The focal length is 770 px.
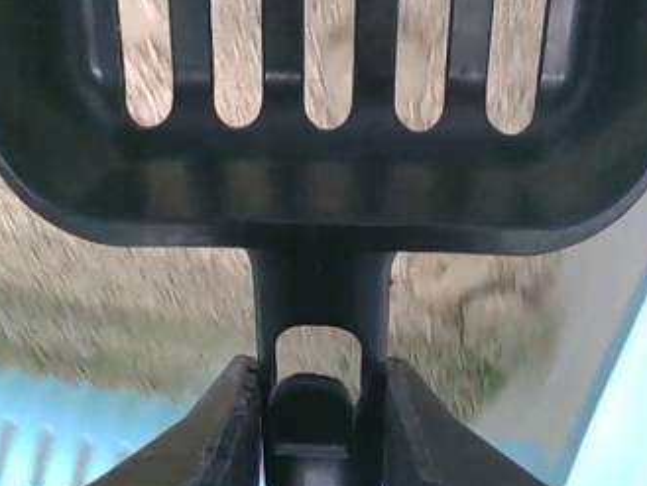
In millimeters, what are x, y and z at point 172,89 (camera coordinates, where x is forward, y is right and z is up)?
(135, -26, 26)

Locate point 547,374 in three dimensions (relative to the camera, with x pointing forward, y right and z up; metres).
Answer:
(0.310, 0.092, -0.054)

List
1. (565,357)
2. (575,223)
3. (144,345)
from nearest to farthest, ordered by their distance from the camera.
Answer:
(575,223) < (565,357) < (144,345)

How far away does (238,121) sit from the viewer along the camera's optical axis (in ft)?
0.443

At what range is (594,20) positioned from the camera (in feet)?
0.416

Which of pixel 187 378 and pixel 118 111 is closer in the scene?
pixel 118 111

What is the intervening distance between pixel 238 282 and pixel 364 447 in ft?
0.623

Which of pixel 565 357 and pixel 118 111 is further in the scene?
pixel 565 357

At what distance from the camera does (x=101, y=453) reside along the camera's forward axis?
0.246m

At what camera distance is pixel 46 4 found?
5.04 inches

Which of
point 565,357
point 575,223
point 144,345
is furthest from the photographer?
point 144,345

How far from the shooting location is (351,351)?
130 mm

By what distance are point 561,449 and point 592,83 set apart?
132 millimetres

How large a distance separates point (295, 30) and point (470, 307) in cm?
19.8

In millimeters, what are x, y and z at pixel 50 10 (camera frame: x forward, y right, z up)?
(128, -45, 38)

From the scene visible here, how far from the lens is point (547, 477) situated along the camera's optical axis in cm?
22.9

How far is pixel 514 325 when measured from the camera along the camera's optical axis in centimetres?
30.6

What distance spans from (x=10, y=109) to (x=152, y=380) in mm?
233

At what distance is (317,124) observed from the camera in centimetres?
13.6

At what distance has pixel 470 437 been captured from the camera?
10.0cm

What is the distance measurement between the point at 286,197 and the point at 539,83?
0.047 meters

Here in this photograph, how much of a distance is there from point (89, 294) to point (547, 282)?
191 mm

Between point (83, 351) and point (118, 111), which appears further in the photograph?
point (83, 351)
